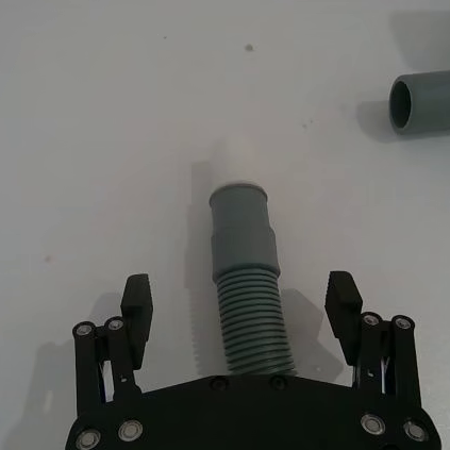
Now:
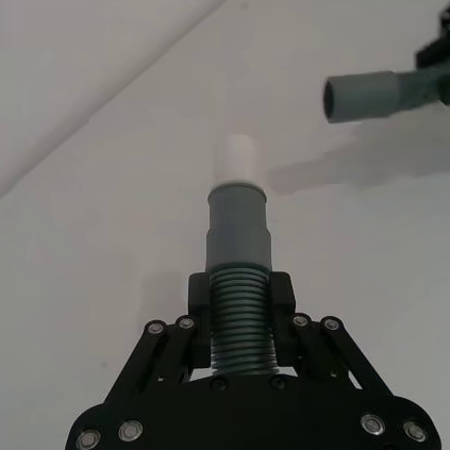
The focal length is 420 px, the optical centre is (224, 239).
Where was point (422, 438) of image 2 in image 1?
on the gripper
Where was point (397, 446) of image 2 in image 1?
on the gripper
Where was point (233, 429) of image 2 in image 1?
on the gripper
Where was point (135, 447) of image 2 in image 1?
on the gripper
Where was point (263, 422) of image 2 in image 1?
on the gripper
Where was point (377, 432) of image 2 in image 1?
on the gripper
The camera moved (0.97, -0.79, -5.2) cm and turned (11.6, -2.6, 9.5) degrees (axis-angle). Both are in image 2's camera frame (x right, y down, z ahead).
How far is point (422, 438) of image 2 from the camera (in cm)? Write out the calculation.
In image 1: it moves with the camera, so can't triangulate
Estimated depth ≈ 9.4 cm
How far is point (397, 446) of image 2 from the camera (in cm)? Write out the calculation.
In image 1: it moves with the camera, so can't triangulate
Estimated depth ≈ 9.2 cm
